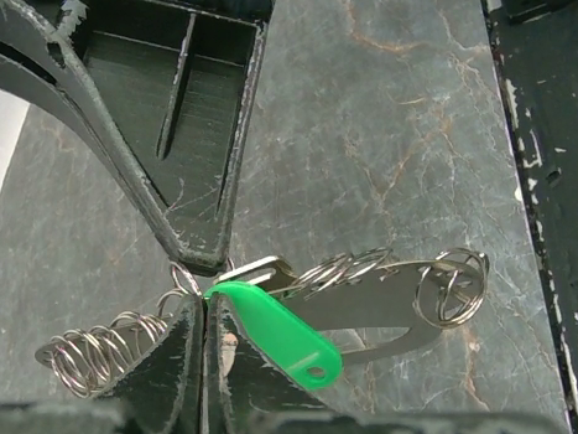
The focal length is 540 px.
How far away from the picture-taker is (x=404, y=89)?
1.578ft

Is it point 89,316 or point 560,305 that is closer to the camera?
point 560,305

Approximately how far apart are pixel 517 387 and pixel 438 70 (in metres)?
0.266

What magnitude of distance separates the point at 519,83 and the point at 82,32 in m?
0.355

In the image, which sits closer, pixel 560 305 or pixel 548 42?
pixel 560 305

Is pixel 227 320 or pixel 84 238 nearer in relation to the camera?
pixel 227 320

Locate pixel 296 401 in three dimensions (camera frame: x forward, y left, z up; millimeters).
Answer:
(80, -1, -28)

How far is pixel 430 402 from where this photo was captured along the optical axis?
0.347m

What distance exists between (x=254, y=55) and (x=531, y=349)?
26.1 cm

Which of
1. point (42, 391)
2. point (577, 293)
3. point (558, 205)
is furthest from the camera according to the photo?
point (42, 391)

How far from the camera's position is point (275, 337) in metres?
0.150

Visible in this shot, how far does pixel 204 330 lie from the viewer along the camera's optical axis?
119mm

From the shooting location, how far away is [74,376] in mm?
170

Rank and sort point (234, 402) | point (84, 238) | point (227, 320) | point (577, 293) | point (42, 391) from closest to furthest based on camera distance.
1. point (234, 402)
2. point (227, 320)
3. point (577, 293)
4. point (42, 391)
5. point (84, 238)

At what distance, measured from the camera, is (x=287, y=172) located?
19.72 inches

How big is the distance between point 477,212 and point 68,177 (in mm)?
529

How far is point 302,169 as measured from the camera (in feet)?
1.620

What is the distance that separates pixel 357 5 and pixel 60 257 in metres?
0.440

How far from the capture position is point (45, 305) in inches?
23.28

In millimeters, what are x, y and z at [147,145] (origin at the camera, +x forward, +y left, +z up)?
(159, 43, 22)

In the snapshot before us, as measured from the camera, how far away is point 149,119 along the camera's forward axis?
0.163m

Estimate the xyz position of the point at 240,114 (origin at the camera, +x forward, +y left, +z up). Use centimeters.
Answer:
(16.5, 1.5, 3.1)
